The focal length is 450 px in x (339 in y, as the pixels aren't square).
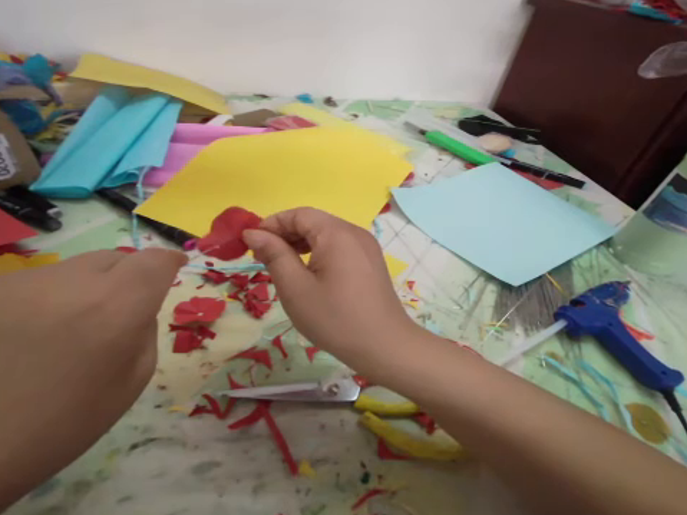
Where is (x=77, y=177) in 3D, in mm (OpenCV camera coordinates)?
(-288, -119, 501)

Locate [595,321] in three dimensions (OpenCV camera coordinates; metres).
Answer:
(0.221, 0.073, 0.397)

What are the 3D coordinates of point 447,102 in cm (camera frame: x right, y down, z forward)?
(21.7, -43.0, 86.8)

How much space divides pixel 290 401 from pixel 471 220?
324 millimetres

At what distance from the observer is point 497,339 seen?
15.81 inches

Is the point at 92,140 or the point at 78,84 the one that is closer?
the point at 92,140

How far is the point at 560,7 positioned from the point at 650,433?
0.755 metres

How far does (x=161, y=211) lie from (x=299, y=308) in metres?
0.293

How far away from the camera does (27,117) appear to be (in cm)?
51.8

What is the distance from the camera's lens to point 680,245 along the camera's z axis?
50.0cm

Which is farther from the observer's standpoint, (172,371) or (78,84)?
(78,84)

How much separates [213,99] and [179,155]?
25.9 cm

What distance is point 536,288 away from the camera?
0.447 meters

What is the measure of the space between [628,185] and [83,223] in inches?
28.59

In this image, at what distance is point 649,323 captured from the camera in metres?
0.434

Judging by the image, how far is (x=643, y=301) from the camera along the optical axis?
0.455 meters

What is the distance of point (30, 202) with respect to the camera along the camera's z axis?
0.486m

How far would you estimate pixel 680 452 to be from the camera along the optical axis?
34.6 centimetres

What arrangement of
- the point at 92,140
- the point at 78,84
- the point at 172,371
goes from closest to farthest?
the point at 172,371 < the point at 92,140 < the point at 78,84

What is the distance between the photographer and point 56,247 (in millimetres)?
450

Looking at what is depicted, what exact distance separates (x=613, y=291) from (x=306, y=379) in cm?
30.2

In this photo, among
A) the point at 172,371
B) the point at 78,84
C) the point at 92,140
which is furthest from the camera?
the point at 78,84
